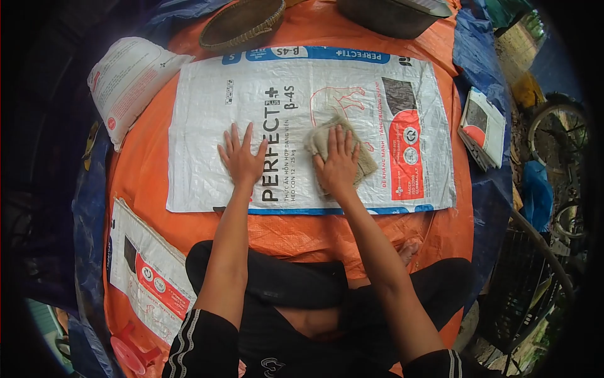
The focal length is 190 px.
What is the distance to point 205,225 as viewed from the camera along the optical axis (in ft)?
1.554

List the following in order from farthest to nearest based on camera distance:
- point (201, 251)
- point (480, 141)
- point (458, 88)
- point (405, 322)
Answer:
1. point (458, 88)
2. point (480, 141)
3. point (201, 251)
4. point (405, 322)

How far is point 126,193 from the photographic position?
1.617 ft

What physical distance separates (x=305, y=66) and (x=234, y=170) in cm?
36.2

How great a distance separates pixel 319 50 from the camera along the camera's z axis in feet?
1.552

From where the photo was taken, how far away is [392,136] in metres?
0.476

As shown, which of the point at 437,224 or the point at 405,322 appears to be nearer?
the point at 405,322

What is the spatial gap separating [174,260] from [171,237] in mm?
70

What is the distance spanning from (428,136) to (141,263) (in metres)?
0.990

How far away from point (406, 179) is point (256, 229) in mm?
420

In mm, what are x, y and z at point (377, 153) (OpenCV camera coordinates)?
(206, -93, 482)

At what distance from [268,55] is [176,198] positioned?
0.503m

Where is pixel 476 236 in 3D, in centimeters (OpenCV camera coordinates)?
(56.2, 15.3, 40.5)

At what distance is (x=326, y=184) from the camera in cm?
44.9

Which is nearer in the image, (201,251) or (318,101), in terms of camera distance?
(201,251)

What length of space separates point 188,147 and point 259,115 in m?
0.227

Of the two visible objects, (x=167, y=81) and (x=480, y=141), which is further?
(x=167, y=81)

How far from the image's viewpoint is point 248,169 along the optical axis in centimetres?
45.6

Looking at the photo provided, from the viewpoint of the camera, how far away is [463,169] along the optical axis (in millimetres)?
467

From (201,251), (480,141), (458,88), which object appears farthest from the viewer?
(458,88)

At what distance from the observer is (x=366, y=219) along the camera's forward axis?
36.9cm

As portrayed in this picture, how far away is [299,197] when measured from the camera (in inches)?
18.85

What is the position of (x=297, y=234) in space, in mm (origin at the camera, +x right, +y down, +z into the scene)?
(-8, 116, 473)
